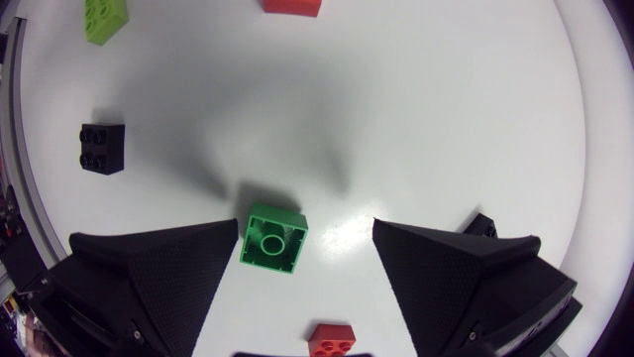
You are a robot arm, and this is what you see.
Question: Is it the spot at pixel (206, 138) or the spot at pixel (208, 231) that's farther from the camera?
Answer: the spot at pixel (206, 138)

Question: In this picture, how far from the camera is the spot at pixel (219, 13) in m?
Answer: 0.107 m

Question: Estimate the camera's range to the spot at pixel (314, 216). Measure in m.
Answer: 0.138 m

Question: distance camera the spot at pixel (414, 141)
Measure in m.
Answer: 0.136 m

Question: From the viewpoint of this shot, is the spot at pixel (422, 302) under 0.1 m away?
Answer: yep

